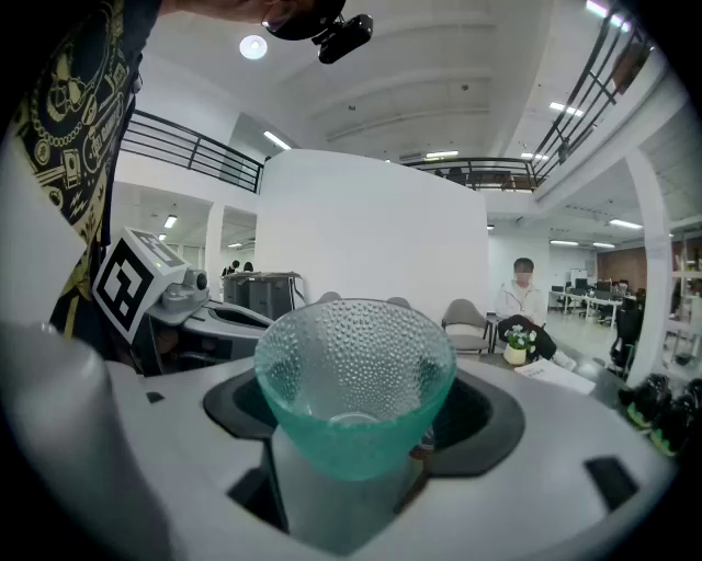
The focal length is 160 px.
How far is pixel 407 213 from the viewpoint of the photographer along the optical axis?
6.325ft

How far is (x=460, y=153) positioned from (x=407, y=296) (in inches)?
257.99

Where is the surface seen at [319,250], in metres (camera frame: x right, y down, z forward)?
(-0.542, -0.407, 2.465)

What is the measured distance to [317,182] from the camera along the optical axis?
249.9cm

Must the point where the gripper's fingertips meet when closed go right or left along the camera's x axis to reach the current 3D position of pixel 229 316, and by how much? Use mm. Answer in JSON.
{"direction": "left", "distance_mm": 138}

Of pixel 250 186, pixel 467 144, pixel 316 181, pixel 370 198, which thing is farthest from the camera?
pixel 467 144

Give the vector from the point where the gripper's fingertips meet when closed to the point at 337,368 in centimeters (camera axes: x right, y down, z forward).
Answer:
(-0.6, 1.1, 0.0)

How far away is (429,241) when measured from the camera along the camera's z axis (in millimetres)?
1832

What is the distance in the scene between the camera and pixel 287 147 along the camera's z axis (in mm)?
4655

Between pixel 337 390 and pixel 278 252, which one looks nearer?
pixel 337 390

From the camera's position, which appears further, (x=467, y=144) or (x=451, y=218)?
(x=467, y=144)

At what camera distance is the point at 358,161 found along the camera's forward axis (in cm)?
219.1

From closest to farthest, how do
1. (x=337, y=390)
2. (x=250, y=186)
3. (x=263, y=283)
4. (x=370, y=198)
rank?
(x=337, y=390)
(x=263, y=283)
(x=370, y=198)
(x=250, y=186)

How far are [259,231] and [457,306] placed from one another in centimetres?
370.0

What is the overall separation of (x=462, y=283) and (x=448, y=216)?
0.794 meters

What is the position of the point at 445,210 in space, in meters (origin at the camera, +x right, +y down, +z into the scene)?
(1.067, -0.783, 1.743)

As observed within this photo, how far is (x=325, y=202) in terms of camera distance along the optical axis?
2426mm

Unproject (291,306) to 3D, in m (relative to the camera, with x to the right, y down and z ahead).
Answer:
(-0.865, 0.394, 2.131)

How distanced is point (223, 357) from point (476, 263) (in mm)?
2119

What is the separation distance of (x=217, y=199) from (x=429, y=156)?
6.796 metres

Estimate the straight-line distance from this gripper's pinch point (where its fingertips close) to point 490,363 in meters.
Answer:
0.943

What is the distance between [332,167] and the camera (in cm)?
237.9

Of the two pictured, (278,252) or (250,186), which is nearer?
(278,252)

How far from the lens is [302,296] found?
2.332 metres

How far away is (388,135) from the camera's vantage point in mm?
4930

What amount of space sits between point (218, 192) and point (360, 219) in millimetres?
2794

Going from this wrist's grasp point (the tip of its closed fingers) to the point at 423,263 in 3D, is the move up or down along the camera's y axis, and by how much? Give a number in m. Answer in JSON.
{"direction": "up", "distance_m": 0.213}
